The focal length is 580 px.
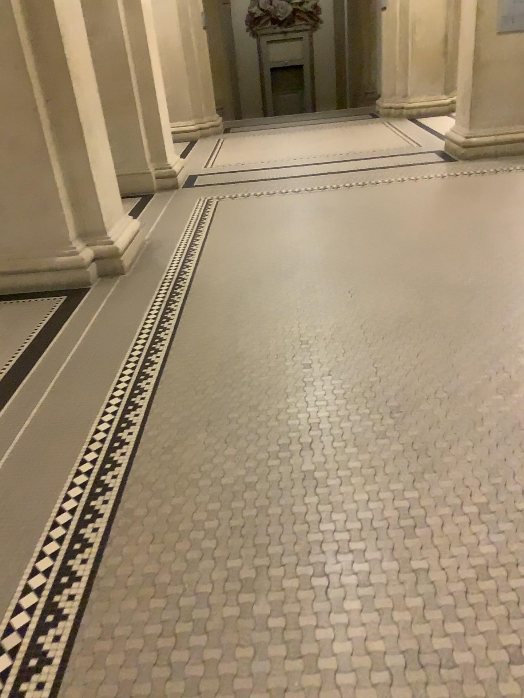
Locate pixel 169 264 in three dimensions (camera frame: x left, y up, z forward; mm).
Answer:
(639, 537, 4031)

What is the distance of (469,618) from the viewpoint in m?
1.43

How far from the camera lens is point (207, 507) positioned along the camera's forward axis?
6.14 feet

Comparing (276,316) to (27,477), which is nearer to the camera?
(27,477)

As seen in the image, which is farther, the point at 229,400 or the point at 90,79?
the point at 90,79

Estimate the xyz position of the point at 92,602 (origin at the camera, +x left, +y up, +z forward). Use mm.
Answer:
(460, -716, 1581)

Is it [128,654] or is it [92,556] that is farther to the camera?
[92,556]

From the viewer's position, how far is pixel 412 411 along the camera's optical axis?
7.30 feet

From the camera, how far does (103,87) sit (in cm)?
446

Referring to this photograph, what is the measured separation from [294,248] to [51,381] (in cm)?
205

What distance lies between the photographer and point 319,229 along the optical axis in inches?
176

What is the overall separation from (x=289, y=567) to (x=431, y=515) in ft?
1.53

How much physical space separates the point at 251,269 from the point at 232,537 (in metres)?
2.29

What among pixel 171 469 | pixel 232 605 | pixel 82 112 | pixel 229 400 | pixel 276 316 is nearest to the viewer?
pixel 232 605

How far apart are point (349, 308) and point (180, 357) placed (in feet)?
3.15

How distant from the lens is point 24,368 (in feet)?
9.39

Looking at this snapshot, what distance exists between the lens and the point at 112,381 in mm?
2660

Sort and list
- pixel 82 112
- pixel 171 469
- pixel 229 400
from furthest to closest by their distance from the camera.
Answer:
pixel 82 112 > pixel 229 400 > pixel 171 469

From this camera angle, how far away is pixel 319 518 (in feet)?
5.83

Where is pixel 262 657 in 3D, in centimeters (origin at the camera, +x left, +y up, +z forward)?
(0, -76, 139)

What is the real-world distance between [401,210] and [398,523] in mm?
3425

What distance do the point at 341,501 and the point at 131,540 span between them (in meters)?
0.66

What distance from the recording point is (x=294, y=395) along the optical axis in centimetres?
240
